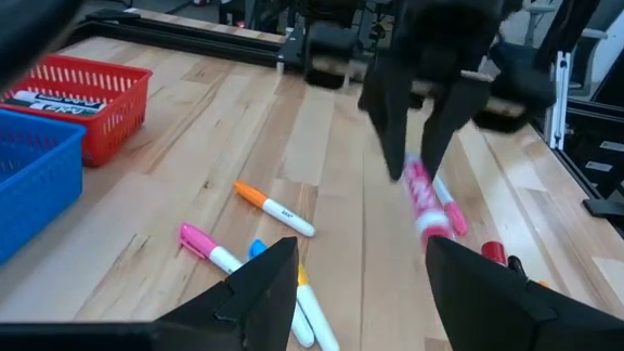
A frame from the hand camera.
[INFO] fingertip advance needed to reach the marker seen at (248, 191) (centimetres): 19.3
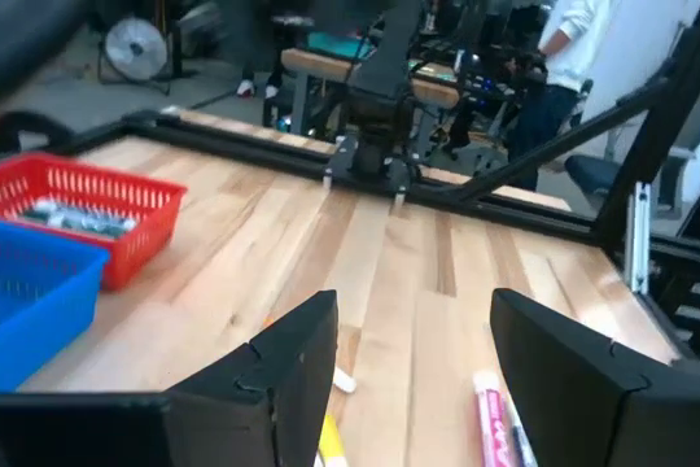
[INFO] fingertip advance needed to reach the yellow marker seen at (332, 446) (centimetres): 9.2
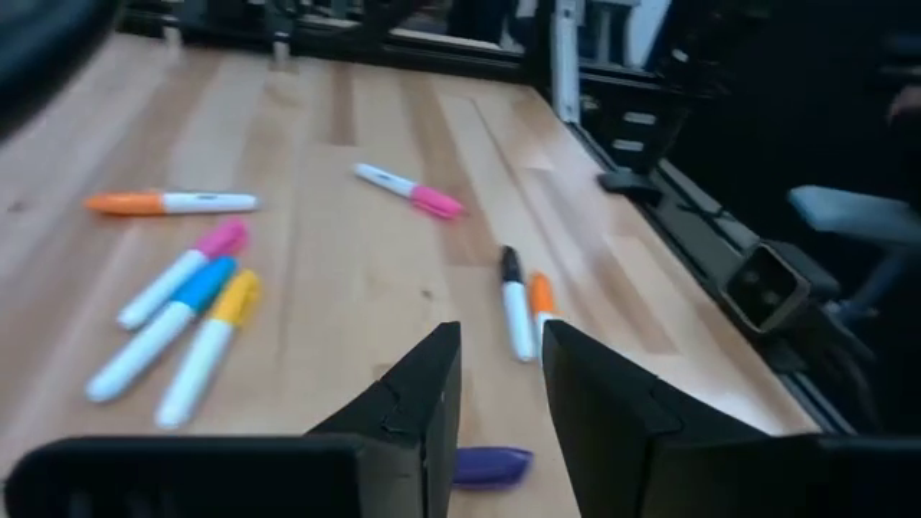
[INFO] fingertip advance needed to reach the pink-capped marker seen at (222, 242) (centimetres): 14.7
